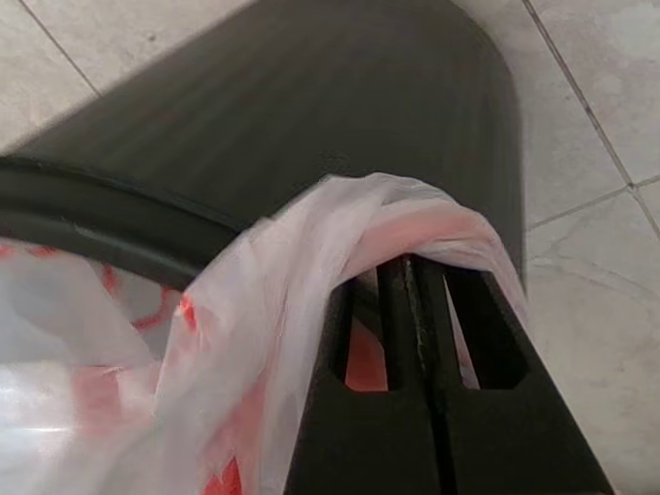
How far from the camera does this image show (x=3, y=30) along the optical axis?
1.563 ft

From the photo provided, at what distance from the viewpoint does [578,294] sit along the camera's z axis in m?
0.43

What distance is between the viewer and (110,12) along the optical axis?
0.43m

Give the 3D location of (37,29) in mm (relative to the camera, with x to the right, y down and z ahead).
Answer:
(-220, -164, 465)

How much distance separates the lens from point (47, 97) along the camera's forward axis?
499 mm

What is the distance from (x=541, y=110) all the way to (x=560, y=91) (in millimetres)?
15

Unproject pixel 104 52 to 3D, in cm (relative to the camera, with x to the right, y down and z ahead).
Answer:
(-16.5, -14.3, 45.4)

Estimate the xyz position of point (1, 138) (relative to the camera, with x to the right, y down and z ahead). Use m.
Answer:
(-0.285, -0.095, 0.543)

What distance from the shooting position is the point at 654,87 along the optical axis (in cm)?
33.5

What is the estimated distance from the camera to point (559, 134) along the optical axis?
37.0cm

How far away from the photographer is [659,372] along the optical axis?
1.449 feet

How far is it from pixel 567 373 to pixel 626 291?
0.09 meters

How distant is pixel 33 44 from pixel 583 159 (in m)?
0.41

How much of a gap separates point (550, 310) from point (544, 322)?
1.2 centimetres

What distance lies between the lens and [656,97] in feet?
1.11

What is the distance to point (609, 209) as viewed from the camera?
38.5 cm
